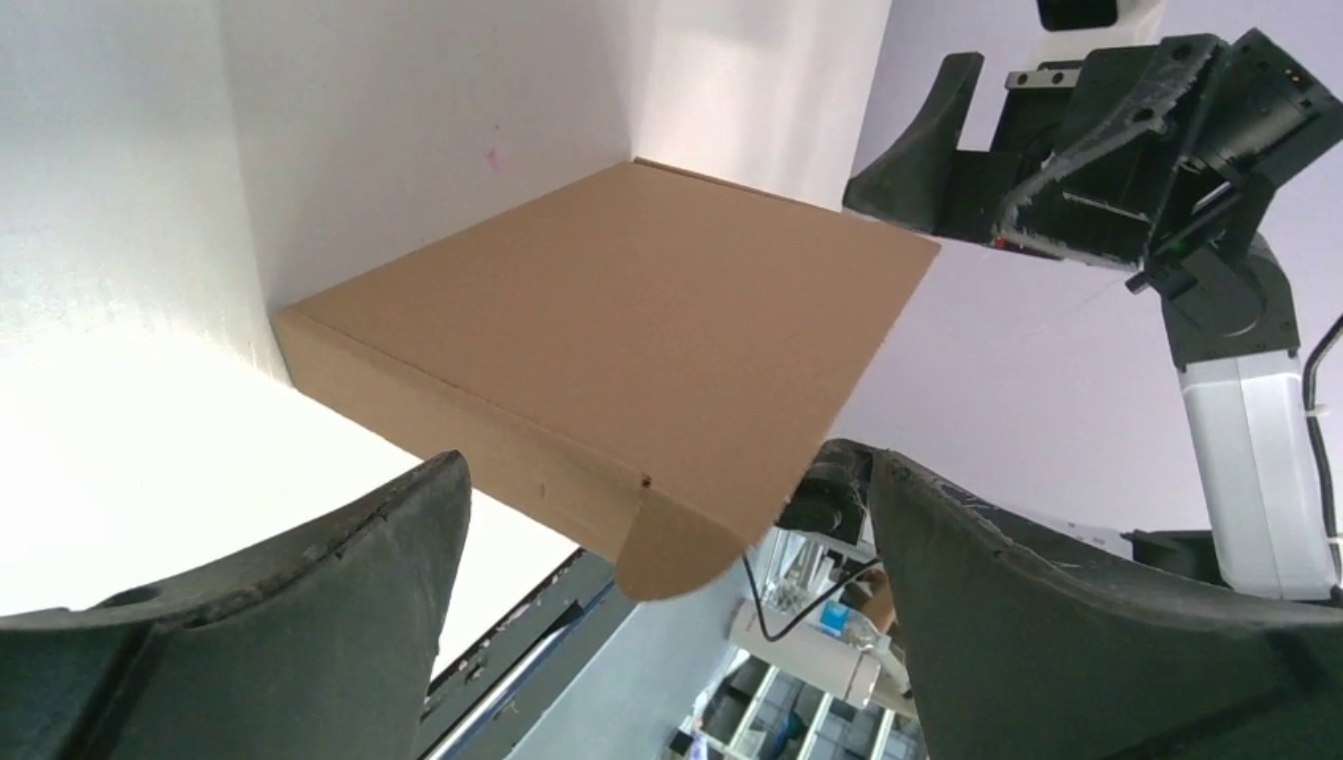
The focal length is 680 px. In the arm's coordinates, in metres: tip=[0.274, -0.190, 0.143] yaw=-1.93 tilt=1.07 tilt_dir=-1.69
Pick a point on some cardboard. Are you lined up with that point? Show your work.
Cardboard: pixel (623, 341)
Going straight down, the gripper lands at: (320, 325)
Offset right in the image: about 0.045 m
Offset up in the image: about -0.009 m
Image right, in the arm's axes = (cos(yaw), sin(yaw)) = (cos(-1.93), sin(-1.93)) = (-0.352, -0.936)
Image up, in the arm's axes = (-sin(yaw), cos(yaw)) = (0.936, -0.352)
Move = offset right * image right + offset up * image up = 0.045 * (-0.352, -0.936) + (-0.009) * (0.936, -0.352) = (-0.024, -0.039) m
New position = tip + move = (0.274, -0.190) + (-0.024, -0.039) = (0.250, -0.229) m
Length of the move = sqrt((-0.024)^2 + (-0.039)^2) = 0.046 m
Lined up (within 0.02 m)? 0.046 >= 0.02, so no
